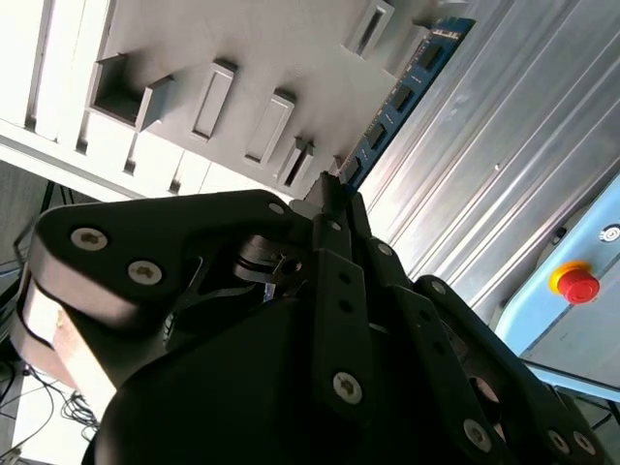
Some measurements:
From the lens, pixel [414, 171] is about 32 cm away.
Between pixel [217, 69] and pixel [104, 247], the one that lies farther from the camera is pixel [217, 69].
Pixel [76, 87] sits 29 cm from the camera.
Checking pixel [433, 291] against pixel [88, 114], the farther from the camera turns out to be pixel [88, 114].
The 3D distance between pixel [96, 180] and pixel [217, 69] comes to 15 cm.
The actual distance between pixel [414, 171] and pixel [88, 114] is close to 27 cm.
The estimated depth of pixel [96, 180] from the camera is 33 cm.
